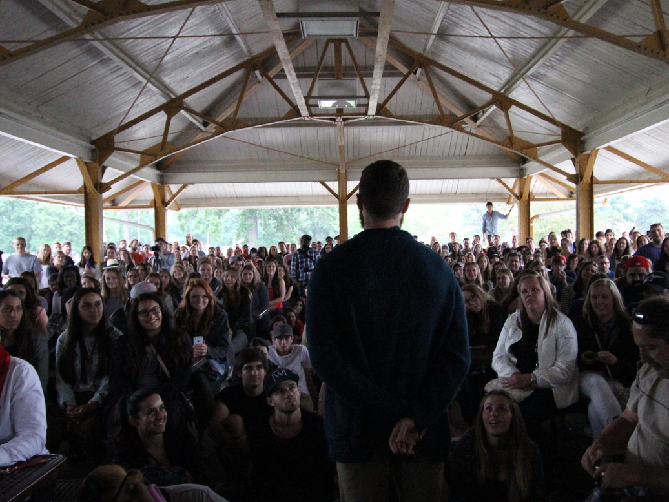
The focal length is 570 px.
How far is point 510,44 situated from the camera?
889 centimetres

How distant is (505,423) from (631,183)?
13.5m

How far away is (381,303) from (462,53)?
983cm

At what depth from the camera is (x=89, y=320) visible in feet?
12.8

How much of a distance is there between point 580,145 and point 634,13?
478 centimetres

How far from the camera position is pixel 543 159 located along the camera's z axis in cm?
1343

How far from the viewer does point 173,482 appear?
2958 mm

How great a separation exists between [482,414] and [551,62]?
7.70 meters

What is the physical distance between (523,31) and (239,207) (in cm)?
1268

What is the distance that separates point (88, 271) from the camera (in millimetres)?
7865

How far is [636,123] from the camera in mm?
8663

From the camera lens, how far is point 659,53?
5.46 meters

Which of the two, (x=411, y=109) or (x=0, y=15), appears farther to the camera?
(x=411, y=109)

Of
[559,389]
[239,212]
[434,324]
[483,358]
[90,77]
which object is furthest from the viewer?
[239,212]

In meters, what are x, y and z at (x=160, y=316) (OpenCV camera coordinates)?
(-1.09, 0.41, 3.64)

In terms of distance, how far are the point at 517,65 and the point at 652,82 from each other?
87.7 inches

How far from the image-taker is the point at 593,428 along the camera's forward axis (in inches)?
127

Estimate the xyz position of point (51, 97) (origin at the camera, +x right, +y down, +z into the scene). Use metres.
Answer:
(-4.32, -2.34, 9.07)

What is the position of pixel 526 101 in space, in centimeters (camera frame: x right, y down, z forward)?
(379, -294, 1105)

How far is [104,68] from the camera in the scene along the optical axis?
9081 mm

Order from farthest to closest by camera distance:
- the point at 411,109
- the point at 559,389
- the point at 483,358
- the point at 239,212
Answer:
the point at 239,212 → the point at 411,109 → the point at 483,358 → the point at 559,389

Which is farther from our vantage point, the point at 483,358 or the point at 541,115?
the point at 541,115

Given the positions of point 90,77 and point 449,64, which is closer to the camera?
point 90,77
